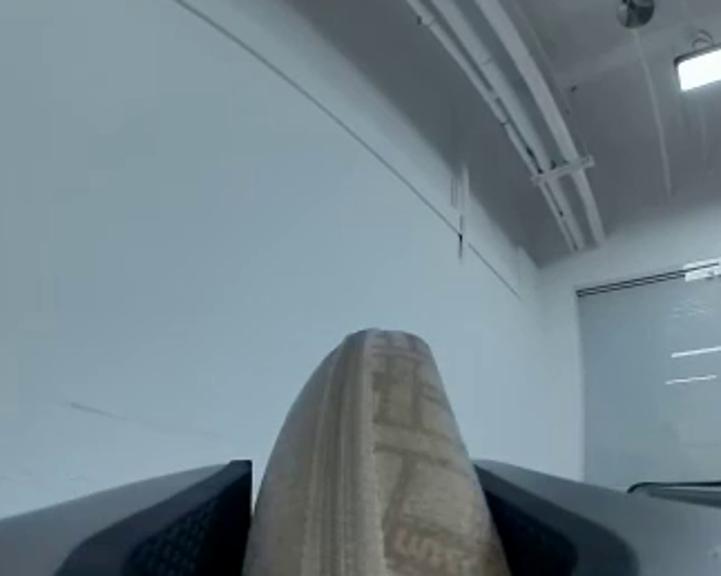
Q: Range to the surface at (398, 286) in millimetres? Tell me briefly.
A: Roughly 1182 millimetres from the viewpoint.
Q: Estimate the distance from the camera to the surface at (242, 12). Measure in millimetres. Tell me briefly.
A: Somewhere near 900 millimetres.
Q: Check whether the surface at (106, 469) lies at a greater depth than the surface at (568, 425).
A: no
